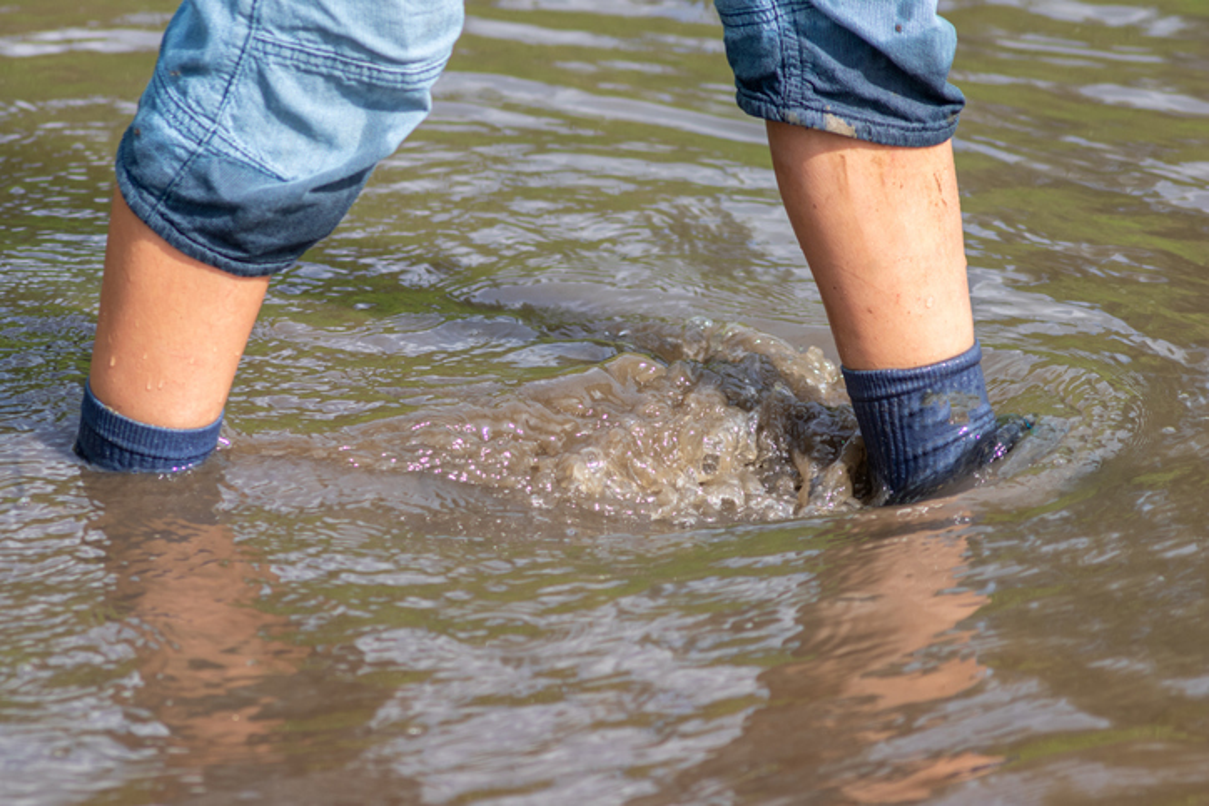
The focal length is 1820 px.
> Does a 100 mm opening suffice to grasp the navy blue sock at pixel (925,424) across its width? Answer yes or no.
Yes
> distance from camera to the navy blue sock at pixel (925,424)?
About 1.049 m
